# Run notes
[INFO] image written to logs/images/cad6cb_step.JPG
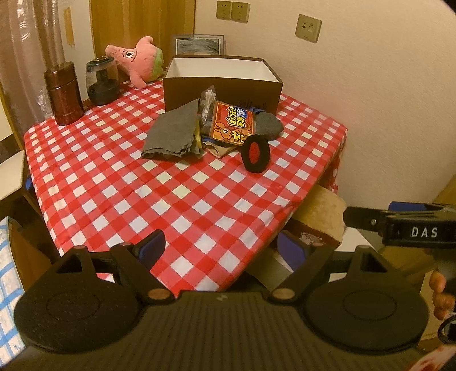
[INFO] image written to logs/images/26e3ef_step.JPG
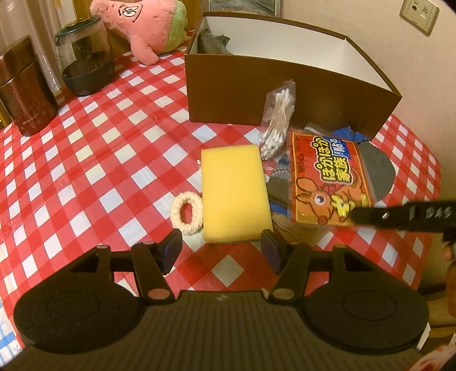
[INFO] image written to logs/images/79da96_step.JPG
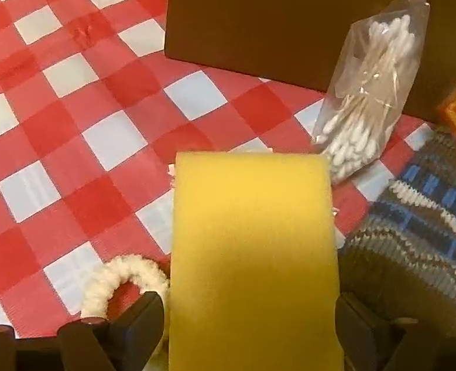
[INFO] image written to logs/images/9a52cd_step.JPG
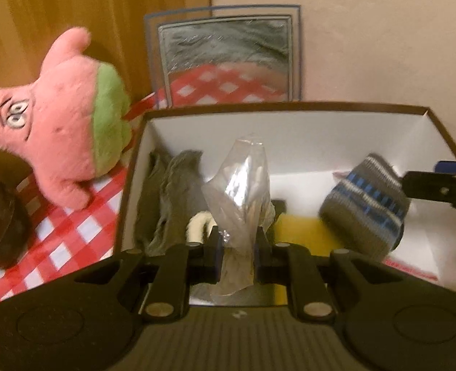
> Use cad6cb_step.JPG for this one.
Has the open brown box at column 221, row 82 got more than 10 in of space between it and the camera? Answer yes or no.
Yes.
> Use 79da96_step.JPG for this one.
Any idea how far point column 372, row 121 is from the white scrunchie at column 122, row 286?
Straight line: 5.5 in.
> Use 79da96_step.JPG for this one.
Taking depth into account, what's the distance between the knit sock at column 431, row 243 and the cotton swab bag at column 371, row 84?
Just about 3.2 in.
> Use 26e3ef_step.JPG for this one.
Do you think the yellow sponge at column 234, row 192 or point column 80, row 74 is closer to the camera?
The yellow sponge at column 234, row 192 is closest.
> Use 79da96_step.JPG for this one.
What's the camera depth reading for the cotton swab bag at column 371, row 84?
It's 7.7 in away.
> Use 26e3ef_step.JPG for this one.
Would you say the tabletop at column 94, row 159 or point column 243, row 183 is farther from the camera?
My answer is the tabletop at column 94, row 159.
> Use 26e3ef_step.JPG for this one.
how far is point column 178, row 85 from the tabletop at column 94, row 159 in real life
Looks like 8.2 in.
